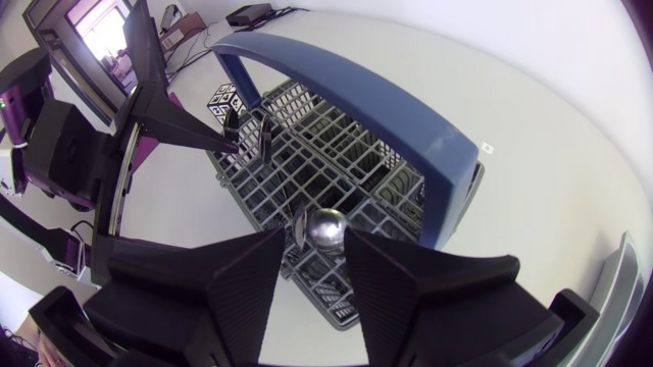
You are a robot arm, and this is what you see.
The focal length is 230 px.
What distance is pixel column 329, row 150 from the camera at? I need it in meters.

It's 0.181 meters away.

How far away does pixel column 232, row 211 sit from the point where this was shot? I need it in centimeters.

32.3 centimeters, roughly.

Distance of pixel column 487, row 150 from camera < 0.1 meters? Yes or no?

no

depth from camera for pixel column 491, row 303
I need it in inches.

About 1.2 inches from the camera.

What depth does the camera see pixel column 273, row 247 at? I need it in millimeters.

Looks like 89 millimeters.

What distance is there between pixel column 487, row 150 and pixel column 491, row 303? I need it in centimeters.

Straight line: 30.9 centimeters.

